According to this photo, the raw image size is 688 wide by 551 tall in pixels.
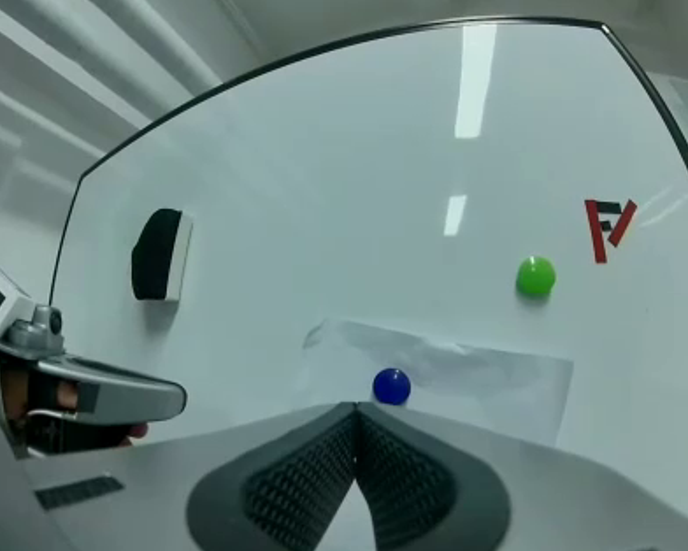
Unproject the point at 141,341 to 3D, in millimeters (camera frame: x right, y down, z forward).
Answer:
(-275, 90, 308)

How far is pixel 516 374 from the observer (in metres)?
0.173

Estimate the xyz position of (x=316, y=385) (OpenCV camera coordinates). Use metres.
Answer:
(-0.024, 0.095, 0.221)

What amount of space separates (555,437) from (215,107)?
0.585 metres

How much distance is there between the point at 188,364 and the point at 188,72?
31.20 inches

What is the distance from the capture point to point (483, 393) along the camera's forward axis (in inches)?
7.00

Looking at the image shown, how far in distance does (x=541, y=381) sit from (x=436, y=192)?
0.589 ft

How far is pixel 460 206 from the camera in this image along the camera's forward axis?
213 mm

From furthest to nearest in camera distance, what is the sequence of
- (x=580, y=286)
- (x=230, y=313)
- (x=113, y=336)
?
1. (x=113, y=336)
2. (x=230, y=313)
3. (x=580, y=286)

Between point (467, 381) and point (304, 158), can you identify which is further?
point (304, 158)

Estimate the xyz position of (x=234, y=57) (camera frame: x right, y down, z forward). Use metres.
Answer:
(-0.706, -1.370, 1.316)

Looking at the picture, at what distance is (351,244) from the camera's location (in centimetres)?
23.8

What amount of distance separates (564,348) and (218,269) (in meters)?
0.337

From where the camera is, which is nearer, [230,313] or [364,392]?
[364,392]

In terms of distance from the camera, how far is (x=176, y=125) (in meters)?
0.395

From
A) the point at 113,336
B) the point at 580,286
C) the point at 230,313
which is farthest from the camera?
the point at 113,336

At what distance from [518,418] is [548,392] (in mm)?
30

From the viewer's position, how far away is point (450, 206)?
216 millimetres

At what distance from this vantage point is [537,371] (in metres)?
0.168

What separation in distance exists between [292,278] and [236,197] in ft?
0.438

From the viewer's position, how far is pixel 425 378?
19.4 cm

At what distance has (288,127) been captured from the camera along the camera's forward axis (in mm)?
297

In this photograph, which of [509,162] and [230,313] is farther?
[230,313]
